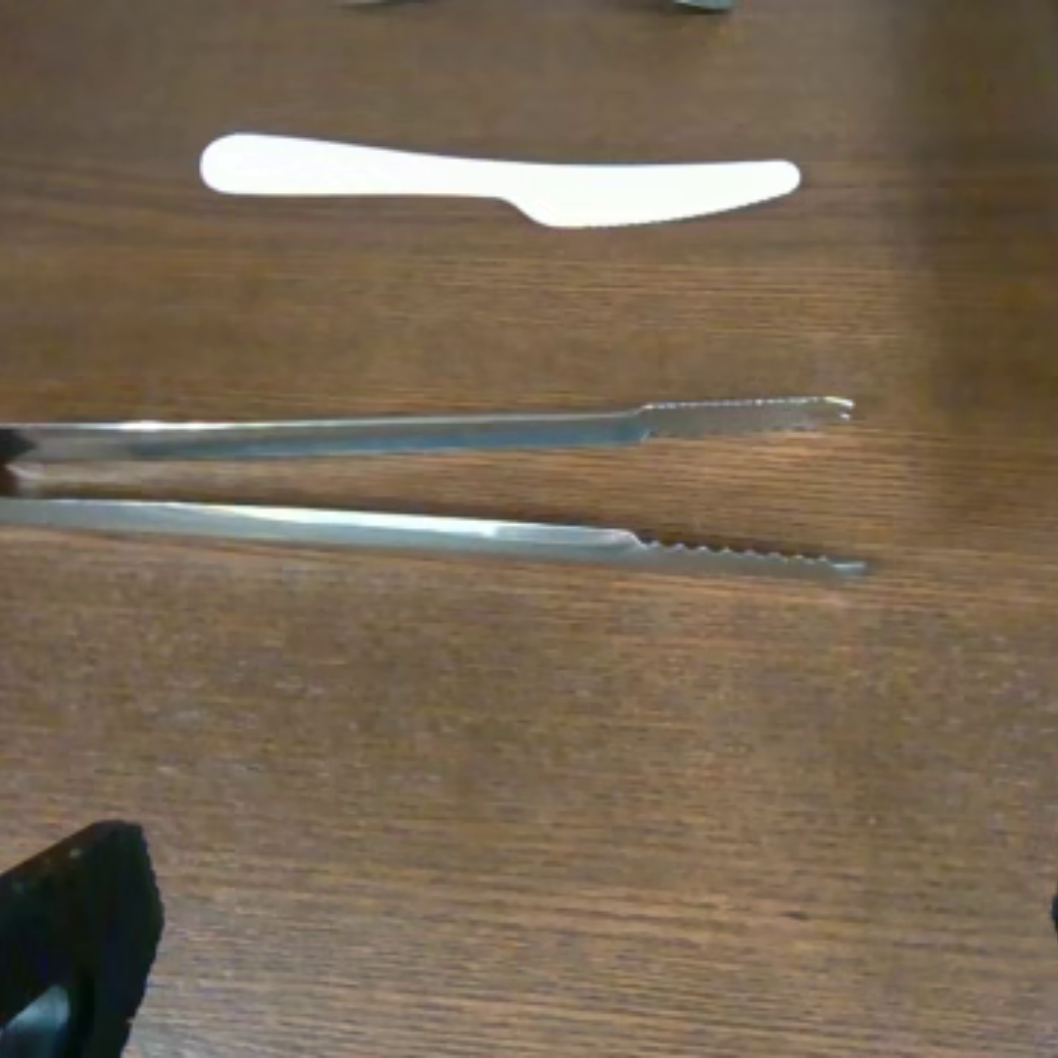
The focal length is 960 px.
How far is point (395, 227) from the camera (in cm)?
26.9
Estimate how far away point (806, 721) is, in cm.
19.5
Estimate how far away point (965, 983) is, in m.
0.17
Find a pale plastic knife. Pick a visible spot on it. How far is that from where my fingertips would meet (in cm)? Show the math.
Where the fingertips would meet: at (606, 869), depth ≈ 9.5 cm
Pale plastic knife: at (574, 195), depth ≈ 26.7 cm
Forward = object depth - fingertip depth = 26.7 - 9.5 = 17.2 cm
Right of the fingertips ≈ -1.1 cm
Down from the fingertips ≈ -12.8 cm
Total distance = √(forward² + right² + down²) = √(17.2² + (-1.1)² + (-12.8)²) = 21.5 cm
